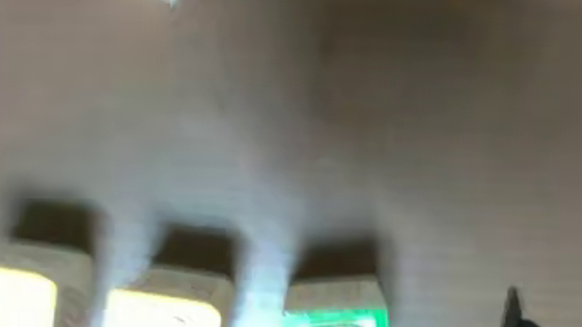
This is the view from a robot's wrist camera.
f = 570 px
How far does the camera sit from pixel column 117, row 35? 18.4 centimetres.
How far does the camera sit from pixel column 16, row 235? 18.9 centimetres.
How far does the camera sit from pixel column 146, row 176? 18.7 centimetres.
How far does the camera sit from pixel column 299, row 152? 18.4 centimetres.
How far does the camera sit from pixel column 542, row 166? 18.2 centimetres.
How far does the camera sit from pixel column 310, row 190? 18.5 centimetres.
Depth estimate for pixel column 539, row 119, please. 18.1 centimetres.
